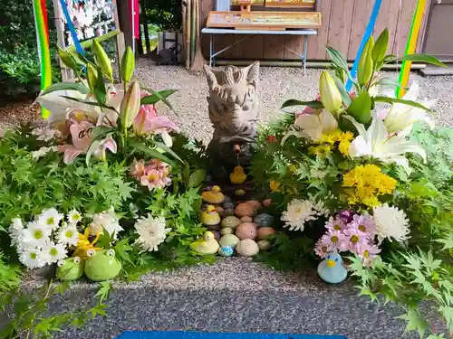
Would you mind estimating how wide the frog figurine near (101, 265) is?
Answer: 0.09 meters
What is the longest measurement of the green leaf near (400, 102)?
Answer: 0.16 meters
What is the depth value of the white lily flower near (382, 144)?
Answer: 1.79 meters
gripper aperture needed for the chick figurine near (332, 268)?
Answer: 0.08 meters
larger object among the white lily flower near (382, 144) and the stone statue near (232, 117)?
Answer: the stone statue
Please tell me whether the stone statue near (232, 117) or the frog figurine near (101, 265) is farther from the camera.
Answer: the stone statue
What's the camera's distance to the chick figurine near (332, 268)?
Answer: 1.74 meters
